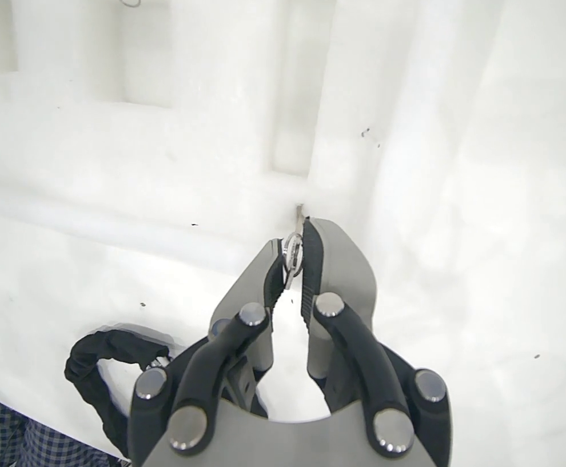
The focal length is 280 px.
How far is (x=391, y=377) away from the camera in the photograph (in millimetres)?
62

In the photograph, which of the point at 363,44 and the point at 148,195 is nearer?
the point at 363,44

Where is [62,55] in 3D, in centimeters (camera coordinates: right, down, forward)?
(-12.1, -9.7, 14.7)

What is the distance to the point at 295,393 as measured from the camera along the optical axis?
0.237 m

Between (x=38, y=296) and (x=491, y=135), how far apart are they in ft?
1.301

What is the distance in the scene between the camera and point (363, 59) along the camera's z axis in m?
0.122

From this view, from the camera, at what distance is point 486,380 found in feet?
0.613

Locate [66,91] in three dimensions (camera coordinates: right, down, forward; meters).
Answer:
(-0.124, -0.080, 0.154)

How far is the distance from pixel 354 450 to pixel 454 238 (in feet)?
0.484

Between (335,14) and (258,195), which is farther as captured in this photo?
(258,195)

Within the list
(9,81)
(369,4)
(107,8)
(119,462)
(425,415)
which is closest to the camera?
(425,415)

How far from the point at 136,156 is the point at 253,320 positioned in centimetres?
12.9

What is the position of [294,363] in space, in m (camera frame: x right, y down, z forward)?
(0.007, 0.110, 0.225)

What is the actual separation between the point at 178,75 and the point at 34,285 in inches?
10.29

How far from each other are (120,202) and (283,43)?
132 mm

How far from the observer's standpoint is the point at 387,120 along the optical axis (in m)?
0.130

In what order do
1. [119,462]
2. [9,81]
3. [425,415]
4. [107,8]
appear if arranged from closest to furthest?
[425,415]
[107,8]
[9,81]
[119,462]

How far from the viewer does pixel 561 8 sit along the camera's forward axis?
108 millimetres

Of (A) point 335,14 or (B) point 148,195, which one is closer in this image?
(A) point 335,14

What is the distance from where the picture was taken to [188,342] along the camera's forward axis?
0.241 m

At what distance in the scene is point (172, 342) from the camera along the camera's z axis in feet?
0.800

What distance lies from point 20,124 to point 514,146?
0.294 meters

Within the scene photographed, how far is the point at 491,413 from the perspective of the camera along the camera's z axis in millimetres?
195
